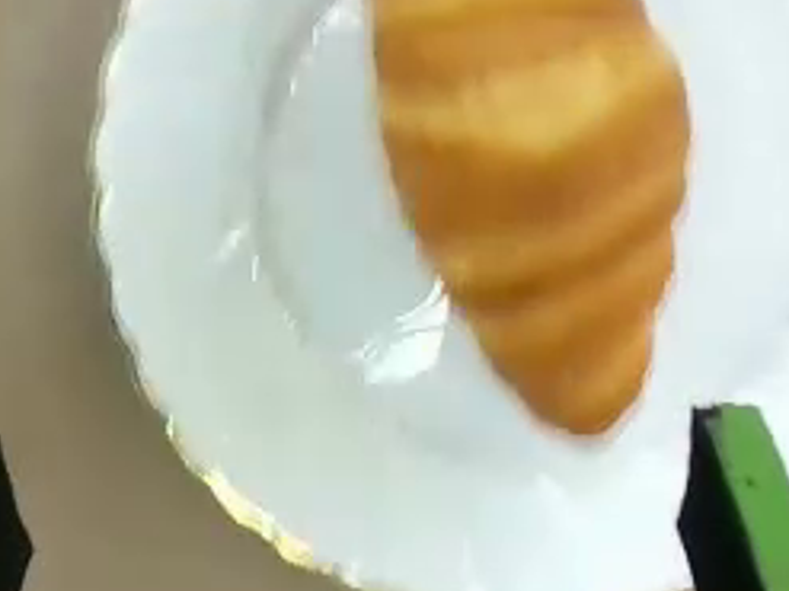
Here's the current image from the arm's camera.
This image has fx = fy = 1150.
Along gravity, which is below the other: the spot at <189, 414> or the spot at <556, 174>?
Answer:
The spot at <189, 414> is lower.
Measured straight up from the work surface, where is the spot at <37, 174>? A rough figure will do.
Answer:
Its height is 0.00 meters.
